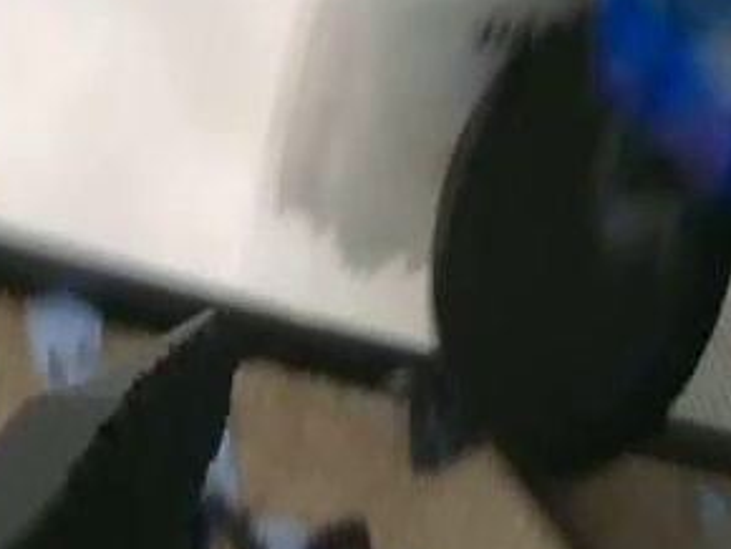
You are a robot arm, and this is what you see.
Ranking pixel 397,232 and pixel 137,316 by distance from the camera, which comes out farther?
pixel 137,316

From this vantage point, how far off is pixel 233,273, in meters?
0.580

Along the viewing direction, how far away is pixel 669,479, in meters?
0.743

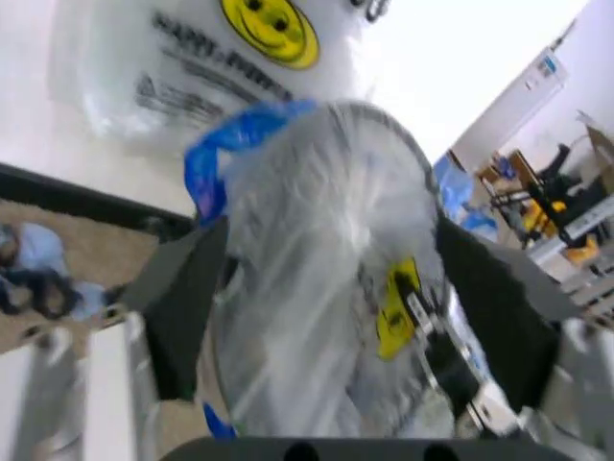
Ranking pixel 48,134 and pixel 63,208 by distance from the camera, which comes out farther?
pixel 63,208

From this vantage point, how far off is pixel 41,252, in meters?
0.437

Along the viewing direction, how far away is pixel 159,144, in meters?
0.410

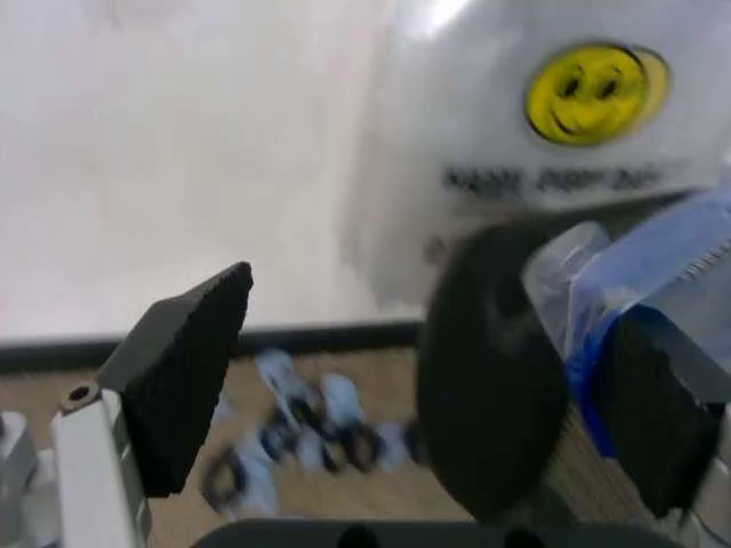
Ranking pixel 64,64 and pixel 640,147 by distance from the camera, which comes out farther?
pixel 640,147

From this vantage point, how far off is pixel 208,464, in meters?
0.464

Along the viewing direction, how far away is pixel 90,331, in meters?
0.449

